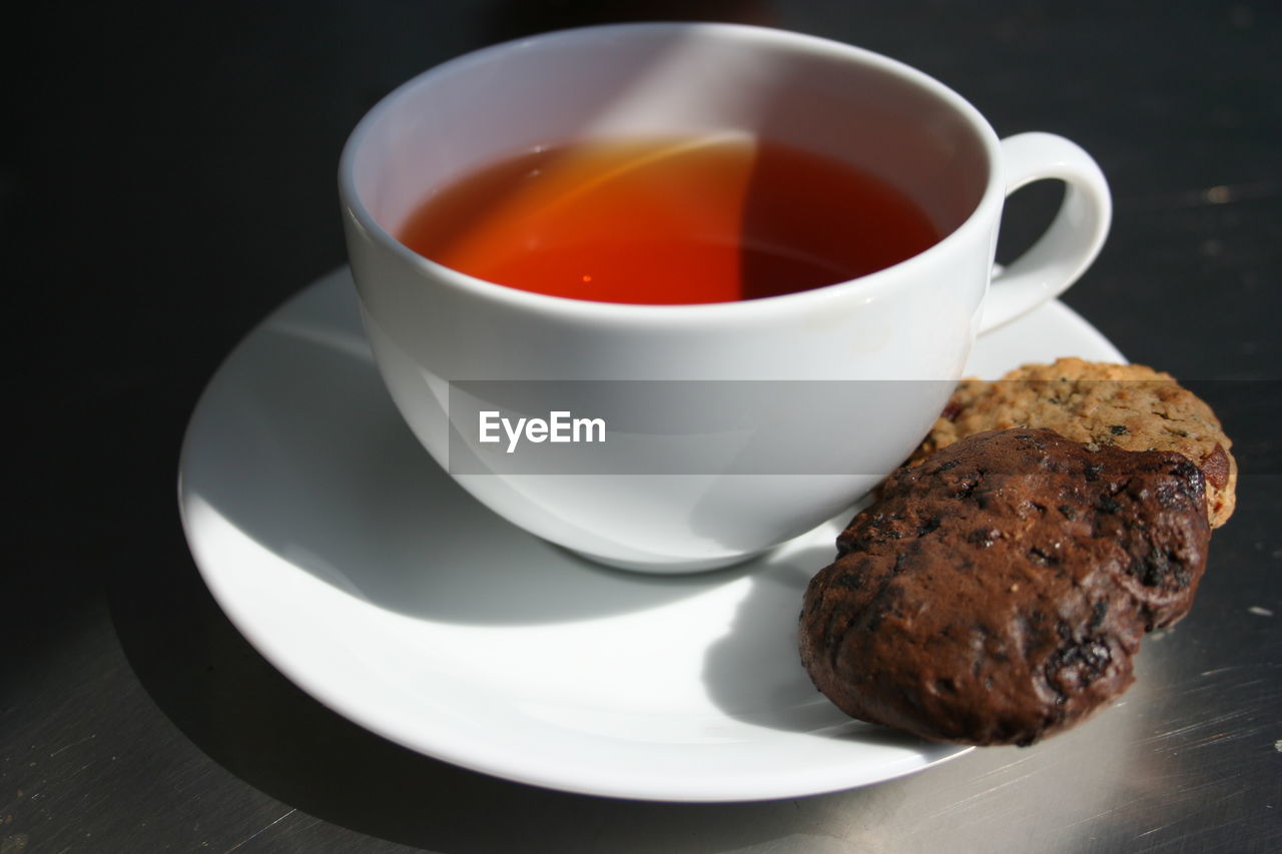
[INFO] more distant: the chocolate cookie at <1004, 588> or the white saucer: The white saucer
[INFO] more distant: the cup rim at <677, 309> or the oatmeal cookie at <1098, 415>: The oatmeal cookie
[INFO] more distant: point <622, 406> or point <262, 364>: Point <262, 364>
[INFO] measured depth of point <75, 731>: 29.0 cm
[INFO] spatial distance the chocolate cookie at <1004, 588> to the oatmeal cookie at <1098, 415>: 5.8 cm
[INFO] depth reading for point <507, 460>: 26.5 cm
[INFO] Euclidean distance the cup rim at <677, 309> to the white saucer at <507, 592>: 6.9 cm
[INFO] direct distance point <507, 460>–point <75, 731>: 8.9 cm
